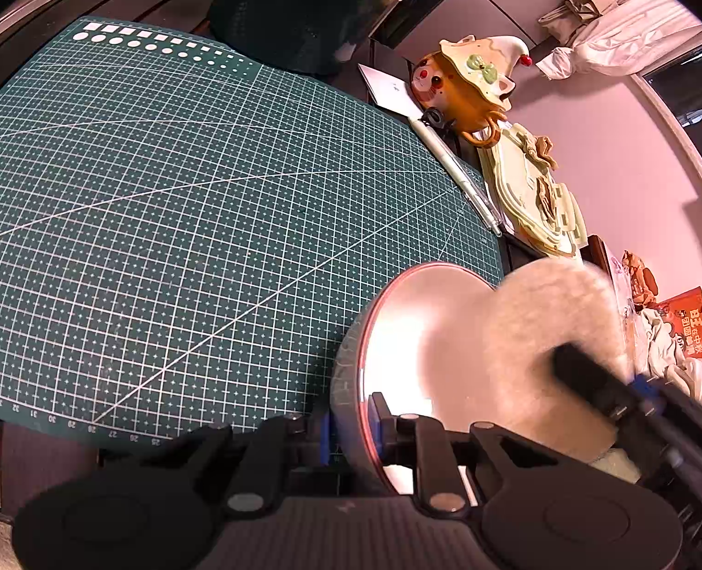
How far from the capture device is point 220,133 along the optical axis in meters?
0.24

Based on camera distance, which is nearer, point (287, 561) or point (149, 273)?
point (287, 561)

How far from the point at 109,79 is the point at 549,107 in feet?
5.87

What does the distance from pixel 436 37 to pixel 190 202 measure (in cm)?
174.7

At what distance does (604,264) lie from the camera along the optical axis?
2.04 m

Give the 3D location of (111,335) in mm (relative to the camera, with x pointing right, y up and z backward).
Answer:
(-125, -22, -150)

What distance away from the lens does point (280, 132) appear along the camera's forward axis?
26.8 centimetres

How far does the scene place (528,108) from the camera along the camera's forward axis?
4.729 feet

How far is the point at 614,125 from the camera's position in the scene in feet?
3.72

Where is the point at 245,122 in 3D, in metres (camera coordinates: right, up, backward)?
(-0.085, 0.135, -0.254)

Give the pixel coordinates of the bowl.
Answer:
(396, 333)

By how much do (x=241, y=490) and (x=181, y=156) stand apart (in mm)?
224

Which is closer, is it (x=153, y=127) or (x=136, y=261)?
(x=136, y=261)

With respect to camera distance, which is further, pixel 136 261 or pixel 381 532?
pixel 136 261

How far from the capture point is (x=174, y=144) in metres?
0.21

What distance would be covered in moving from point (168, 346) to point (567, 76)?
1819mm

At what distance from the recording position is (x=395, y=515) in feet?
0.18

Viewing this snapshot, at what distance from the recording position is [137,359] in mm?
153
